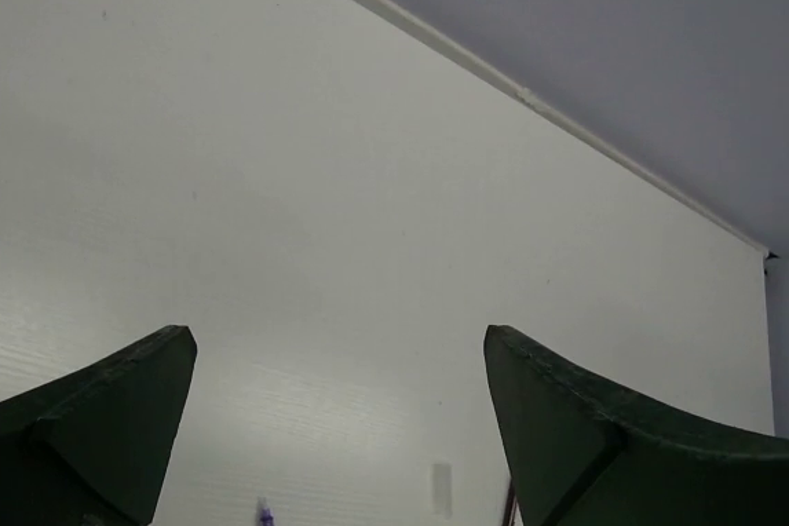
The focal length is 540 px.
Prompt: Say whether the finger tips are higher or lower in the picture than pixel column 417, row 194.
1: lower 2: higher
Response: 1

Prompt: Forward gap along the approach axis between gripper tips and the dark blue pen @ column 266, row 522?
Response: 0.019m.

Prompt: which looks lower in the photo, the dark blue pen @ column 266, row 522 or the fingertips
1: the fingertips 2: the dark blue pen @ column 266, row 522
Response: 2

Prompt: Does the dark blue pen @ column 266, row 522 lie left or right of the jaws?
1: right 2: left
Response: 2

